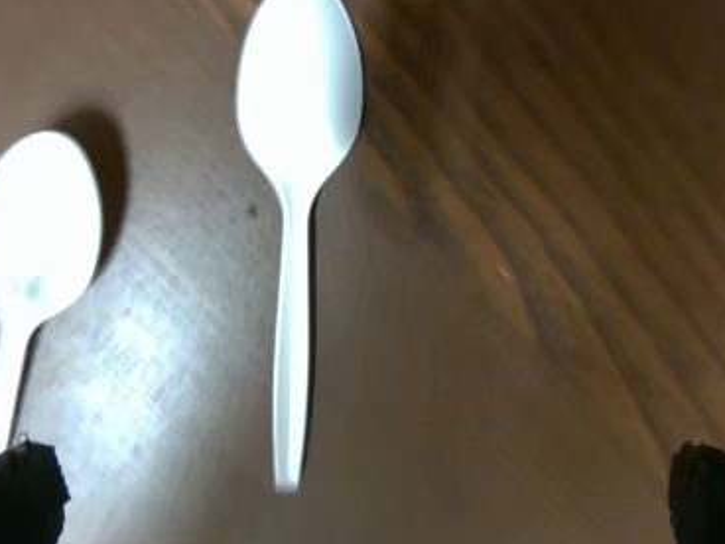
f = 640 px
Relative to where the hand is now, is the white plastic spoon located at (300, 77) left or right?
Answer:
Left
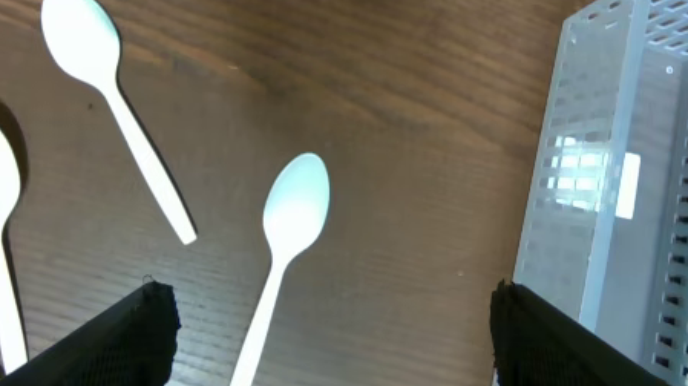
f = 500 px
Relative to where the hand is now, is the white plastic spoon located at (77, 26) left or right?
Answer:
Left
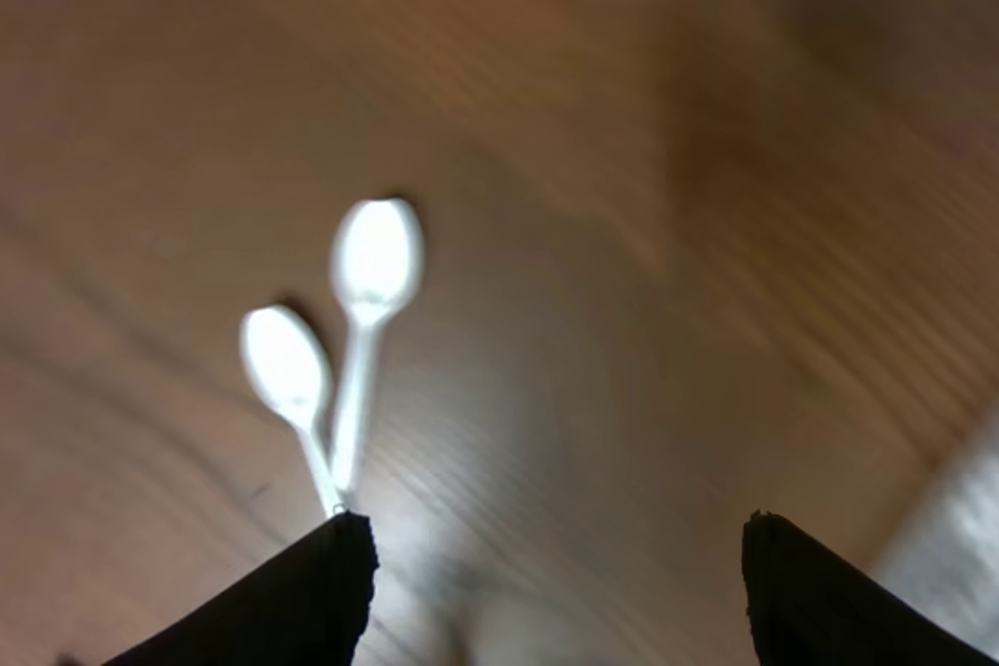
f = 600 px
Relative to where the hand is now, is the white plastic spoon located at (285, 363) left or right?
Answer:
Left
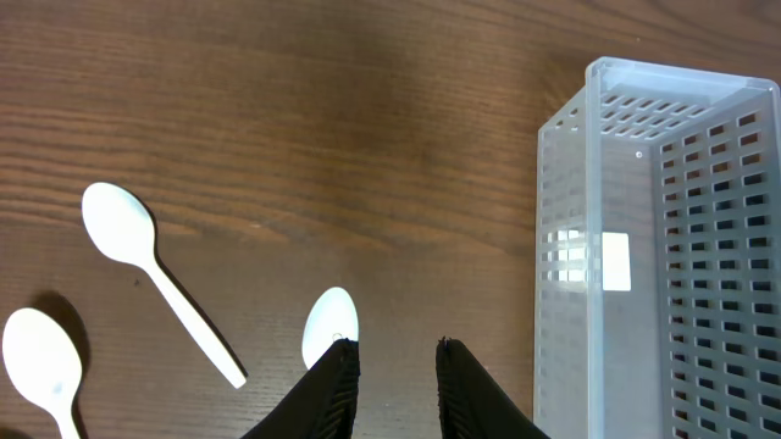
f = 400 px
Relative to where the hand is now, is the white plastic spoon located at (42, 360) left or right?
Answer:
Left
